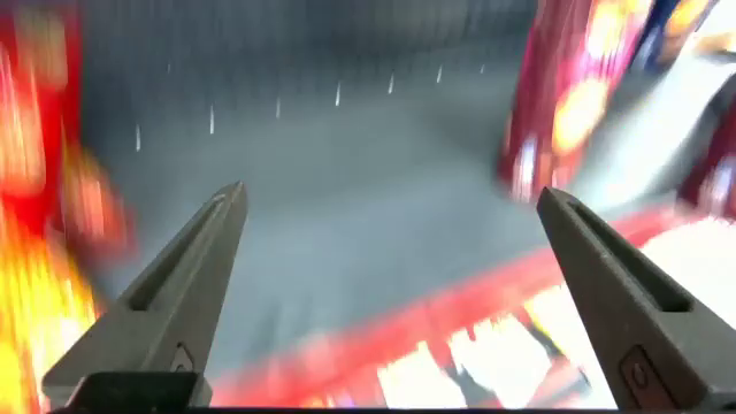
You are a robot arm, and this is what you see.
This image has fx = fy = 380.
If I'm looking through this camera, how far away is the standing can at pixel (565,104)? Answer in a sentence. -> Along the camera's viewing axis, the standing can at pixel (565,104) is 26 cm out.
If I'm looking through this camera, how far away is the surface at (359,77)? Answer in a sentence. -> Along the camera's viewing axis, the surface at (359,77) is 45 cm out.
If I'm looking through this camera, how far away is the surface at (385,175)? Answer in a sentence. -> Along the camera's viewing axis, the surface at (385,175) is 34 cm out.
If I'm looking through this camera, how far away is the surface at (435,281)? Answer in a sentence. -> Along the camera's viewing axis, the surface at (435,281) is 26 cm out.
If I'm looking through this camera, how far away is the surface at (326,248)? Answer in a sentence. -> Along the camera's viewing axis, the surface at (326,248) is 27 cm out.
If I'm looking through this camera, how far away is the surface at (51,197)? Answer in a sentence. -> Along the camera's viewing axis, the surface at (51,197) is 22 cm out.
